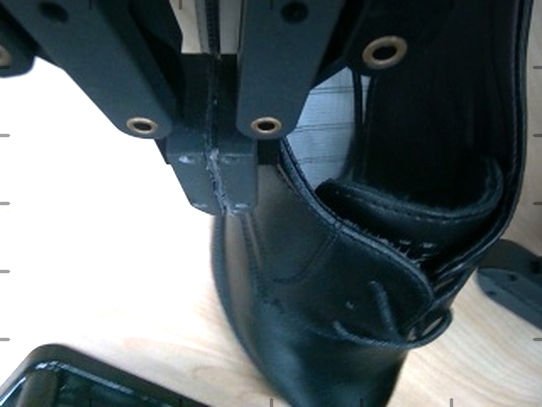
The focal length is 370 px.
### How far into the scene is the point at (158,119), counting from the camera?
70mm

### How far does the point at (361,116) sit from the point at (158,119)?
142mm

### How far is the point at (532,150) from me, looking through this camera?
234mm

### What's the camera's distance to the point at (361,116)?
191mm

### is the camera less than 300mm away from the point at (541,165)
yes

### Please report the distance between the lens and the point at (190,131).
80mm

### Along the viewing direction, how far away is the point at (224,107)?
81mm

